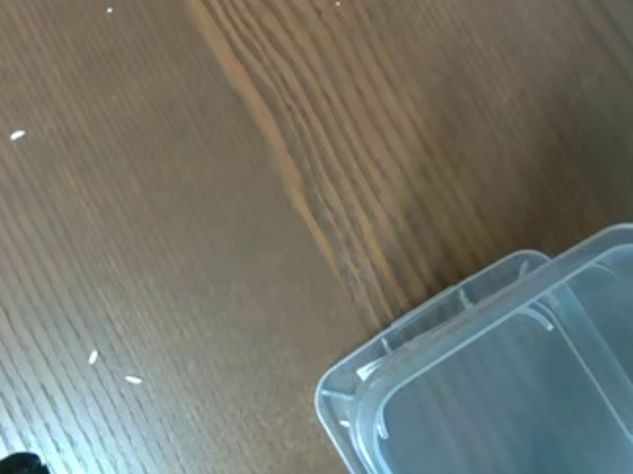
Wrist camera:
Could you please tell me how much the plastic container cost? I'm sorry, but the photo can't show what the container cost.
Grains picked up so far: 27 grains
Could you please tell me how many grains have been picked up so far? So far, 27 grains have been picked up.
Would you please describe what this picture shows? It shows a clear plastic container at the lower right of a brown wood-grain surface, with a few small white grain-like bits scattered about and something black at the bottom-left corner.
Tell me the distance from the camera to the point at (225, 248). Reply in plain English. The point at (225, 248) is at a depth of 312 millimeters.
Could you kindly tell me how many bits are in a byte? Eight bits.
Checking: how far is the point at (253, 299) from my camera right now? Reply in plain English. In this image, the depth of the point at (253, 299) is roughly 309 millimeters.
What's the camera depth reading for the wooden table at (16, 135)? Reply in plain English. The distance between the lens and the wooden table at (16, 135) is 313 millimeters.
